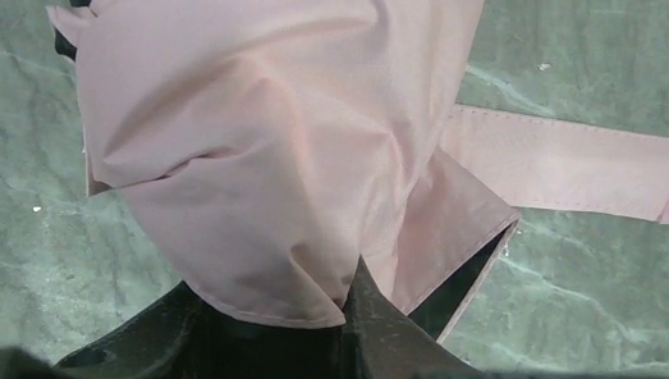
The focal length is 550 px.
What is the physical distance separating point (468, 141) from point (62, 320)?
0.445ft

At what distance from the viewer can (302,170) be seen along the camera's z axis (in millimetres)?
95

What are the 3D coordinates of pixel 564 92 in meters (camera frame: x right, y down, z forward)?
(0.072, -0.030, 0.174)

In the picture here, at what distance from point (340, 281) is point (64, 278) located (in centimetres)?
9.9

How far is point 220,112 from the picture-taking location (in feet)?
0.299

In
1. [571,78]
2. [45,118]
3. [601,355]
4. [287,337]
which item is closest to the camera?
[287,337]

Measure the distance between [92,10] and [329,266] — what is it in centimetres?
6.3

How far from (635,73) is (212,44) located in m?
0.145

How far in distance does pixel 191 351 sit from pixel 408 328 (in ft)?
0.114

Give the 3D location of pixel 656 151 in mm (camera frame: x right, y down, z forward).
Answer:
(107, -12, 186)

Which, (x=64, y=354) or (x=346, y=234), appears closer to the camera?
(x=346, y=234)

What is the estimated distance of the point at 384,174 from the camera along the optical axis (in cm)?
10.6

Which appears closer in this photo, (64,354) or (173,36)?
(173,36)

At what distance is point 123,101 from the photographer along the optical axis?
92 mm

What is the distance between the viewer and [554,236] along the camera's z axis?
0.187 metres

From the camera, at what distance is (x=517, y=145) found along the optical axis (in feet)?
0.577

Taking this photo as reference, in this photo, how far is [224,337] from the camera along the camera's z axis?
8.8cm

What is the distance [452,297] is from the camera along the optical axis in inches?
6.15

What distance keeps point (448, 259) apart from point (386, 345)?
2.90 inches

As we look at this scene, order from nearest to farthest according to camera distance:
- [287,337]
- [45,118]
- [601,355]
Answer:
[287,337], [45,118], [601,355]

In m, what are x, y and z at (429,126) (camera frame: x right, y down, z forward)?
(0.019, -0.013, 0.111)

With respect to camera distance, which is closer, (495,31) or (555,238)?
(495,31)

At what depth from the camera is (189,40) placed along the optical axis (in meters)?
0.090
